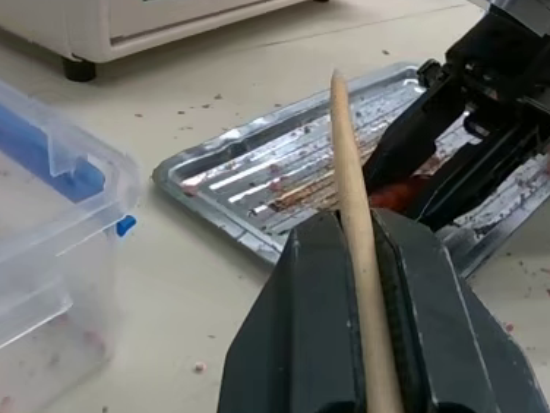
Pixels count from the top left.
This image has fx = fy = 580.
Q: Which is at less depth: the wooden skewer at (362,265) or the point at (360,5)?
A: The wooden skewer at (362,265).
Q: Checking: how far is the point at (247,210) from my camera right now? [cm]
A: 26 cm.
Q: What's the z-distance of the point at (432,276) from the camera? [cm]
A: 7 cm.
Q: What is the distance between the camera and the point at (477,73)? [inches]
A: 10 in.
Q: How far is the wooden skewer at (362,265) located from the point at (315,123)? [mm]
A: 259 mm.
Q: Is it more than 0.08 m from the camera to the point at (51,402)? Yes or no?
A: Yes.
